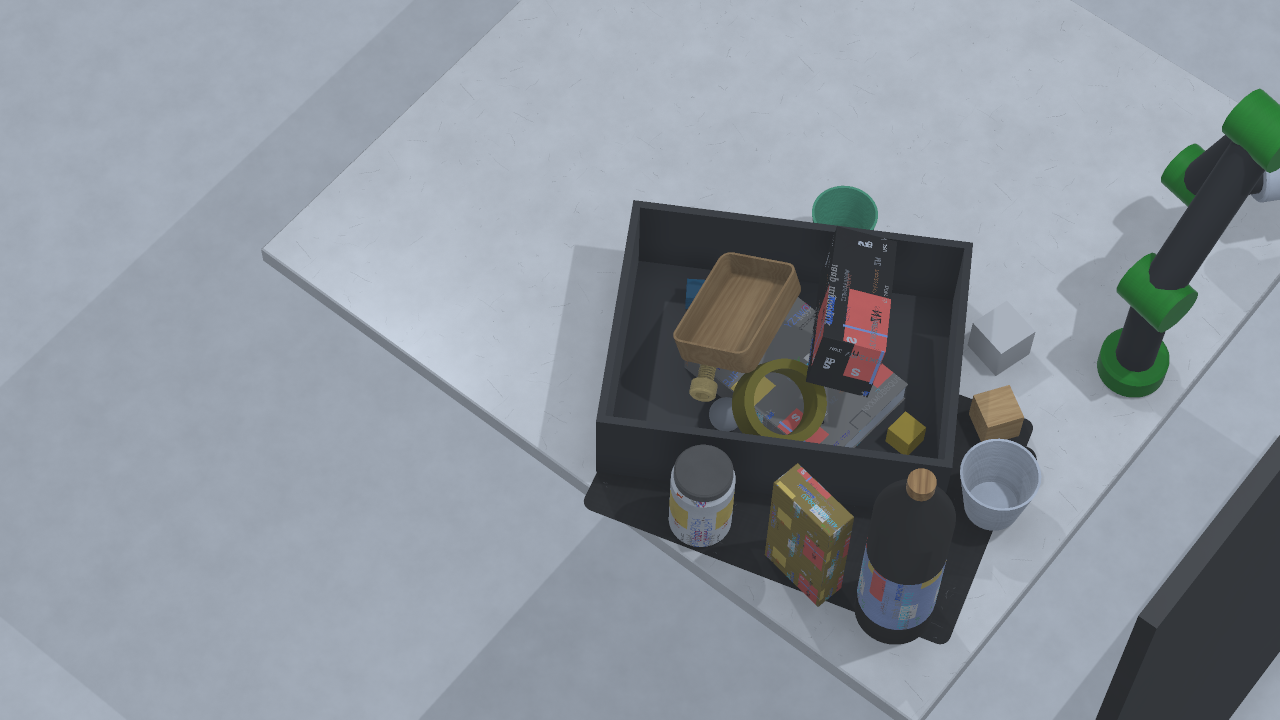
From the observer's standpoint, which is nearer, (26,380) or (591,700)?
(591,700)

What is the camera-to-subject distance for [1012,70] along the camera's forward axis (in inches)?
135.55

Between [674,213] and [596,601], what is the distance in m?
1.027

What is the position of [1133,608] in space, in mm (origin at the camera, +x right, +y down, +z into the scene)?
(738, 372, 4067)

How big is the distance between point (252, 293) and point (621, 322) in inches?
52.82

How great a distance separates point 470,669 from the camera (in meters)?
4.001

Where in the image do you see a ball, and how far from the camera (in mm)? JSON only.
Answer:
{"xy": [722, 415], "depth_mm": 3142}

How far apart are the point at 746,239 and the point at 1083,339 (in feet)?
1.383

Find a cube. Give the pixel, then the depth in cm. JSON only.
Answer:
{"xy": [996, 414], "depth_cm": 314.1}

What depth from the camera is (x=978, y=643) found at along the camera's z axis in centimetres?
304.5

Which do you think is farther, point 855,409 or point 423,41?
point 423,41

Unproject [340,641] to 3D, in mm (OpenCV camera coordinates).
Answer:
(-443, 416, 4021)

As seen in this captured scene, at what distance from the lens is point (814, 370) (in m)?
3.060

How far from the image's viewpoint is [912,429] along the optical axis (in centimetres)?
314.1

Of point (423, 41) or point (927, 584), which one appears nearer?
point (927, 584)

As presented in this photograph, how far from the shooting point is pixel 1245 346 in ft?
14.103

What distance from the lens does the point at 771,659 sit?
4017 millimetres

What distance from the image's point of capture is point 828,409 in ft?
10.332

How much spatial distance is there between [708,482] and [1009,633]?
46.35 inches
